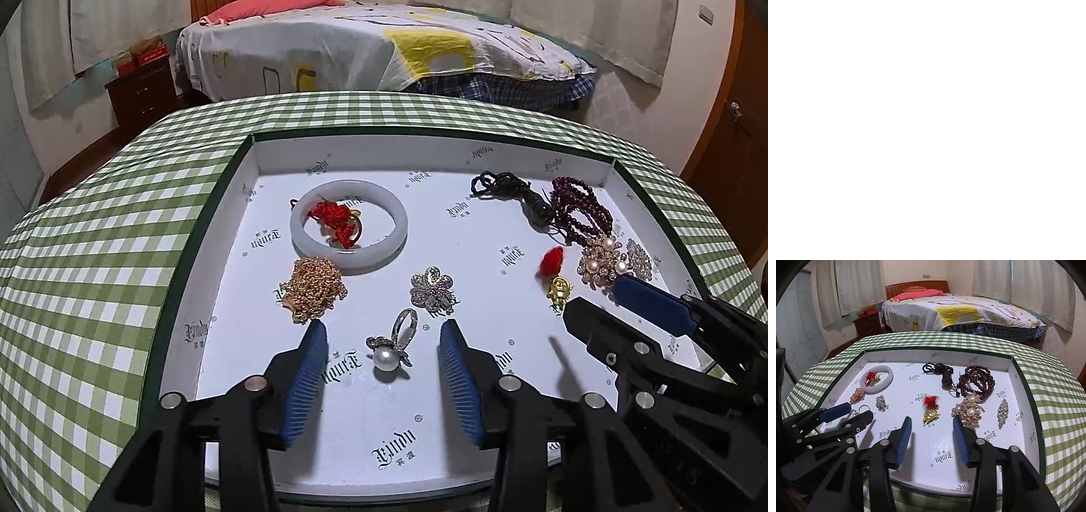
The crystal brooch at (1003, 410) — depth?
14.1 cm.
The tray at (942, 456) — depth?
11.7 cm.
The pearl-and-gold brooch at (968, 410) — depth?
13.3 cm.
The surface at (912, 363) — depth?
24.1 cm.
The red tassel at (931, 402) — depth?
16.1 cm.
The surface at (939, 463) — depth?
11.1 cm.
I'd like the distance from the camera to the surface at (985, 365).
20.8 cm.
